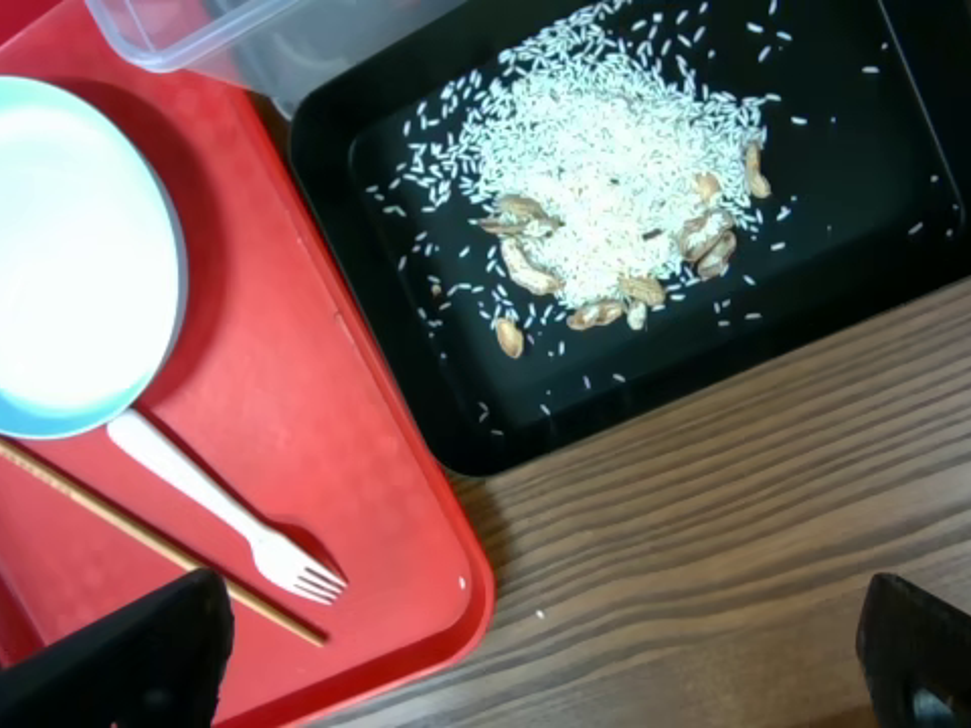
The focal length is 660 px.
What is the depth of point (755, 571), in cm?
32.1
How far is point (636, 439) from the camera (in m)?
0.321
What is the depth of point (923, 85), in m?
0.276
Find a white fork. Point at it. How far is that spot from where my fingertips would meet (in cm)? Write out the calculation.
Where the fingertips would meet: at (542, 603), depth ≈ 9.5 cm
White fork: at (292, 569), depth ≈ 35.3 cm
Forward = object depth - fingertip depth = 35.3 - 9.5 = 25.8 cm
Right of the fingertips ≈ -13.5 cm
Down from the fingertips ≈ 7.7 cm
Straight-line distance = √(forward² + right² + down²) = √(25.8² + (-13.5)² + 7.7²) = 30.1 cm
